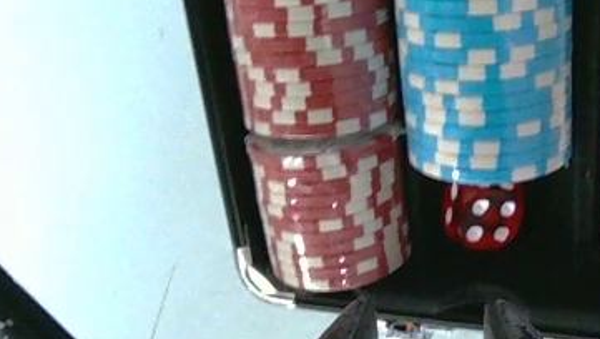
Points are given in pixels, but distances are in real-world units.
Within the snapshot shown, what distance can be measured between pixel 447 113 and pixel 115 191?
0.517ft

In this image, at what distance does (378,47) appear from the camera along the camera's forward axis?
17.1 cm

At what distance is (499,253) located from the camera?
0.605ft

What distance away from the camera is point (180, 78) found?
244 millimetres

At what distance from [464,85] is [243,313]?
0.151 metres

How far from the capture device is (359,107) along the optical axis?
6.74 inches

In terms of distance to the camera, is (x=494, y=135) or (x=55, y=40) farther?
(x=55, y=40)

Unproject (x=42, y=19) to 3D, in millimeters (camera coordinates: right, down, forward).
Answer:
(-83, -49, 261)

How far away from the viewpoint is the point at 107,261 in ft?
0.960

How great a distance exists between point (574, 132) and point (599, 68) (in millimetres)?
16

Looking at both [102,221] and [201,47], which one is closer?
[201,47]

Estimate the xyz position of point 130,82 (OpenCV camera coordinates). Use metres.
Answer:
(-0.054, -0.028, 0.254)

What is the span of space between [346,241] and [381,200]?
0.014m

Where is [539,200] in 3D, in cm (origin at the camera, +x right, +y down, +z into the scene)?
(6.1, 0.8, 17.7)

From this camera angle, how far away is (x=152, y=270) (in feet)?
0.931

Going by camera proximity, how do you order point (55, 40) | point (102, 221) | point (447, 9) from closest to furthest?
point (447, 9) < point (55, 40) < point (102, 221)

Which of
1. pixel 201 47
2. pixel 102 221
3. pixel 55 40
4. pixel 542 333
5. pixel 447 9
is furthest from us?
pixel 102 221

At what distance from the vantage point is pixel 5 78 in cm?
27.9

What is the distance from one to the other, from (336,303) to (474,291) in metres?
0.040

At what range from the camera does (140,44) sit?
0.807 ft

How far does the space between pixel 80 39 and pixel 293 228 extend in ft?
0.379

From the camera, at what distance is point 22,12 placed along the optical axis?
26.4 centimetres
